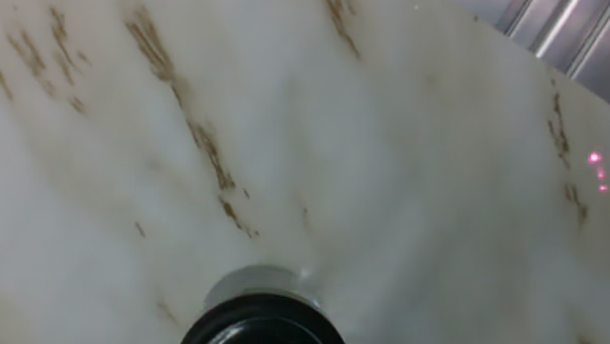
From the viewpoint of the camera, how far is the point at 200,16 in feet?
1.163

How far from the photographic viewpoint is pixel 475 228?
0.383 metres

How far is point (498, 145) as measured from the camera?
14.92 inches

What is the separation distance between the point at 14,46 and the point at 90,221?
0.307 feet

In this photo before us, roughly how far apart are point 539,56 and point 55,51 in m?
0.247

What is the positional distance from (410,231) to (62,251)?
0.595ft

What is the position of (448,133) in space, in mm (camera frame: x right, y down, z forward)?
(75, -20, 375)

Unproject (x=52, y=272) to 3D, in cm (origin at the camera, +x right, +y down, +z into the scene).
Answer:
(-12.9, 5.1, 35.9)

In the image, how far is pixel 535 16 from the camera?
0.377 meters

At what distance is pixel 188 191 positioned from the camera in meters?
0.363

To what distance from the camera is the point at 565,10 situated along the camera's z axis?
1.241ft

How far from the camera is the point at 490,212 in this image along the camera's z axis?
38.3 cm

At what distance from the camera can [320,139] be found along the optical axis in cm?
36.8

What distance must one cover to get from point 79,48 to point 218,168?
0.090m

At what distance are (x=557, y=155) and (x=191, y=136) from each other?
19.2cm

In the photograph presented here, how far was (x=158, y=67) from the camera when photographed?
1.164 ft

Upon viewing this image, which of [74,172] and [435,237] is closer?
[74,172]

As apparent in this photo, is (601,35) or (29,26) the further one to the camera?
(601,35)

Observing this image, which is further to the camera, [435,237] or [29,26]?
[435,237]

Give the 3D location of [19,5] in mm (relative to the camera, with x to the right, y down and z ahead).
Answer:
(-139, -81, 344)

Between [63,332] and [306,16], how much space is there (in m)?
0.204
